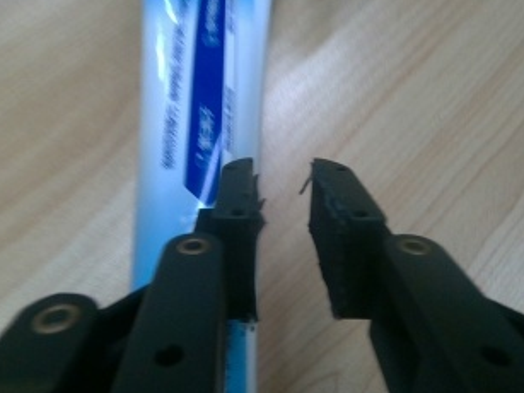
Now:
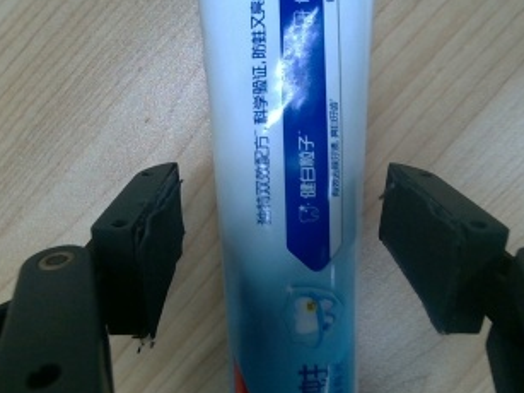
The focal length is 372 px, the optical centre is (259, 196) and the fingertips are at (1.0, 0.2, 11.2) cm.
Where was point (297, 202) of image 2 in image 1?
[194, 149]
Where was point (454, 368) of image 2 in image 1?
[365, 363]
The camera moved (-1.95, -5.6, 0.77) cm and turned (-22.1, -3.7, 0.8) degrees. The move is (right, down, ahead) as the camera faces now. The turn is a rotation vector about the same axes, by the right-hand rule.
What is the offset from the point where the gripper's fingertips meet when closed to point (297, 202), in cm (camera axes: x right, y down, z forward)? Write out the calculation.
Same point in image 1: (194, 149)
Lens distortion: small
Corrected for the turn = (194, 149) rotated by (22.1, 3.7, -0.8) degrees = (210, -10)
Disparity in y = -10 - 202 = -212 px
Pixels from centre = -10 - 196 = -206 px
Depth = (focal length · move down - pixels from centre · move ahead) / disparity = (372 · (-5.6) - (-206) · 0.77) / (-212) = (-2083.2 - (-158.62)) / (-212) = -1924.58 / (-212) = 9.1 cm
Right of the camera = (x - centre x) · depth / focal length = (297 - 259) · 9.1 / 372 = 0.9 cm
Down from the camera = (y - centre y) · depth / focal length = (202 - 196) · 9.1 / 372 = 0.1 cm
Offset = (right, down, depth) - fingertips = (0.9, 0.1, 9.1) - (1.0, 0.2, 11.2) = (-0.1, -0.1, -2.1) cm
Between the fingers? yes
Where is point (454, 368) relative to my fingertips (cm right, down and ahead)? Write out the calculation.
Same point in image 1: (365, 363)
Lens distortion: small
Corrected for the turn = (365, 363) rotated by (22.1, 3.7, -0.8) degrees = (382, 210)
Disparity in y = 210 - 368 = -158 px
Pixels from centre = 210 - 196 = 14 px
Depth = (focal length · move down - pixels from centre · move ahead) / disparity = (372 · (-5.6) - 14 · 0.77) / (-158) = (-2083.2 - 10.78) / (-158) = -2093.98 / (-158) = 13.3 cm
Right of the camera = (x - centre x) · depth / focal length = (454 - 259) · 13.3 / 372 = 7.0 cm
Down from the camera = (y - centre y) · depth / focal length = (368 - 196) · 13.3 / 372 = 6.1 cm
Offset = (right, down, depth) - fingertips = (7.0, 6.1, 13.3) - (1.0, 0.2, 11.2) = (6.0, 5.9, 2.1) cm
Between the fingers? no
